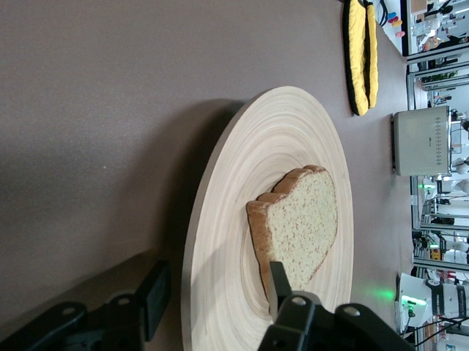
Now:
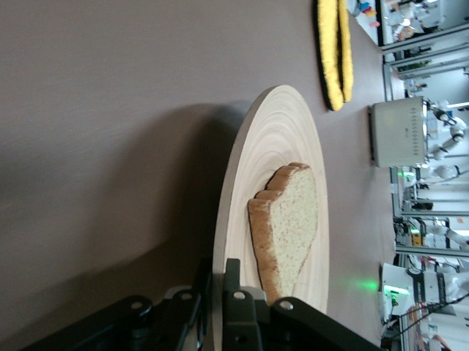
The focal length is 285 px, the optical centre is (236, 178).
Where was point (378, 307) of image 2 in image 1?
[394, 317]
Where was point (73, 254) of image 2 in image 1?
[146, 217]
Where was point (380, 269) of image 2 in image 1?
[398, 279]
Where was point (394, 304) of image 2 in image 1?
[411, 315]
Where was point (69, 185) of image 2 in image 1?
[146, 158]
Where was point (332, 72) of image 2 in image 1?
[359, 77]
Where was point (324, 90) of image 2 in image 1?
[350, 95]
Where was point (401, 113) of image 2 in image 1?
[425, 122]
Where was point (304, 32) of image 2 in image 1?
[334, 39]
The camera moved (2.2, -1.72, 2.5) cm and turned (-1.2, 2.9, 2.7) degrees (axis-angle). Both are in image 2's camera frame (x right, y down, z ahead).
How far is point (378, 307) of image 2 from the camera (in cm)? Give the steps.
Match in image 1: (394, 317)
Lens distortion: small
With the camera's turn undone = (394, 317) rotated by (1.2, -2.9, -2.7) degrees = (380, 299)
Shift in y = 299 - 307 = -8 px, too small to triangulate
Estimated depth ≈ 102.8 cm
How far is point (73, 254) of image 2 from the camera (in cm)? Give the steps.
Match in image 1: (146, 217)
Lens distortion: small
With the camera's turn undone = (146, 217) rotated by (1.2, -2.9, -2.7) degrees = (132, 216)
Shift in x = 132 - 73 = 59 px
Pixels from centre = 132 - 236 = -104 px
Depth = (focal length · move right - pixels from centre · move ahead) / shift = (285 · 2.2 - (-104) · 2.5) / 59 = (627 - (-260)) / 59 = 887 / 59 = 15.0 cm
